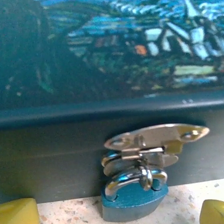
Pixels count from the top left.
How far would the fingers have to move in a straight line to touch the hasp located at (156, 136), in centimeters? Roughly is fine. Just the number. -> 5
